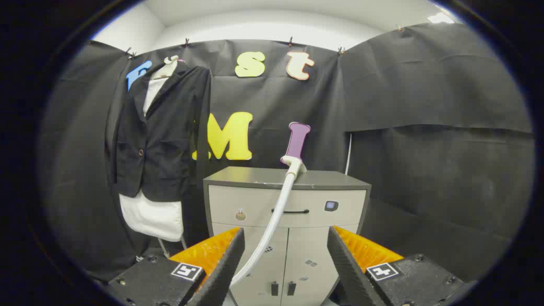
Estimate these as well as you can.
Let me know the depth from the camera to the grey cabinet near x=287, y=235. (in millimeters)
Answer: 458 mm
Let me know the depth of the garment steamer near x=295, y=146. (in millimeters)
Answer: 997 mm
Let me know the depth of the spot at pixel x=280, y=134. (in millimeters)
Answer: 990 mm
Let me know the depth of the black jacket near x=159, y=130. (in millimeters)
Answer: 510 mm
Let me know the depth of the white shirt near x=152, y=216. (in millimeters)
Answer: 453 mm
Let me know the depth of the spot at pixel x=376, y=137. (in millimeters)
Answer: 743 mm
